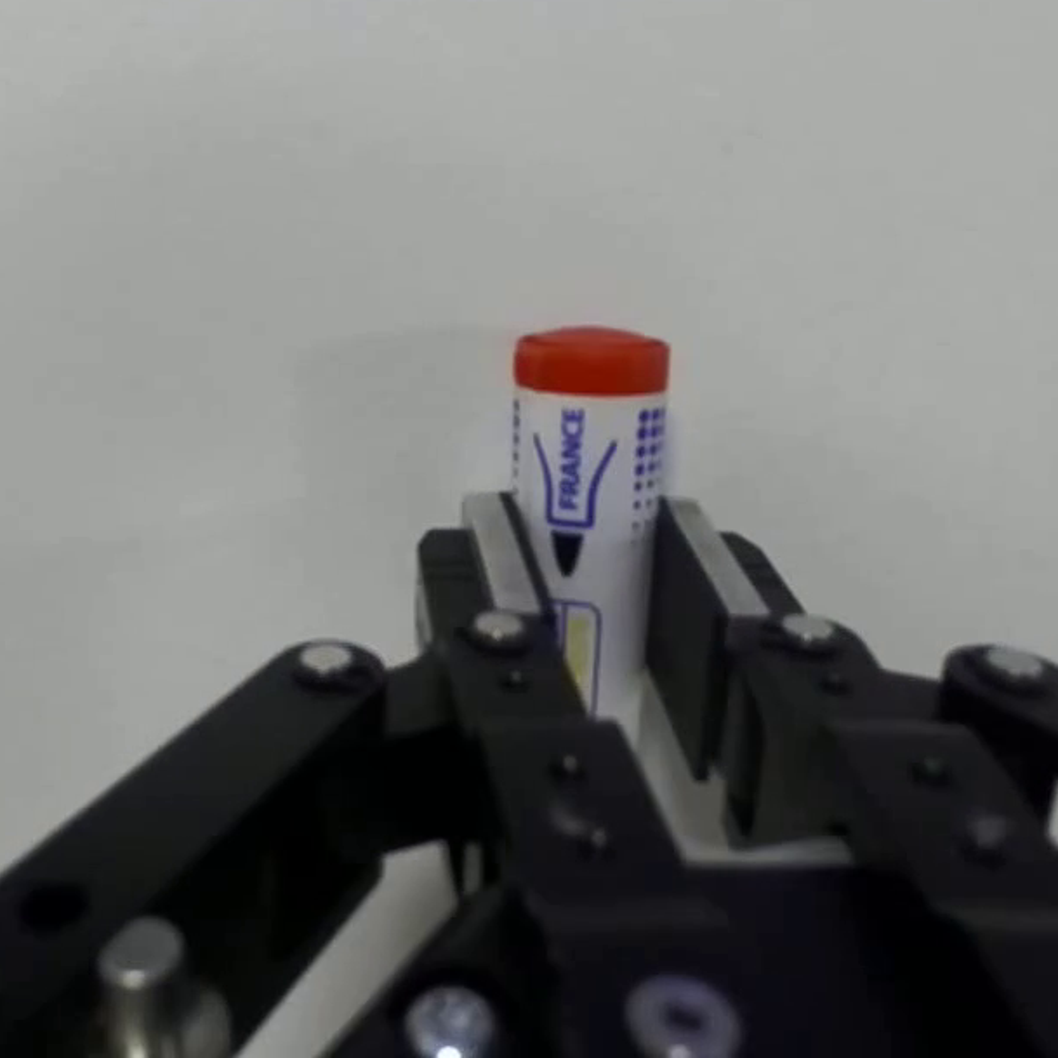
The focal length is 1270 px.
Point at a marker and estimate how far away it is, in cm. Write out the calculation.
Pixel: (586, 369)
Endpoints: (523, 521), (653, 529)
Apparent size = √((653 − 523)² + (529 − 521)²) = 130 px
Real size ≈ 1.7 cm
Depth = focal length × real size ÷ apparent size = 1270 × 1.7 ÷ 130 = 16.6 cm
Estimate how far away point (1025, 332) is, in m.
0.17
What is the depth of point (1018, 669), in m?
0.12
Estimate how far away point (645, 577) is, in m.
0.16
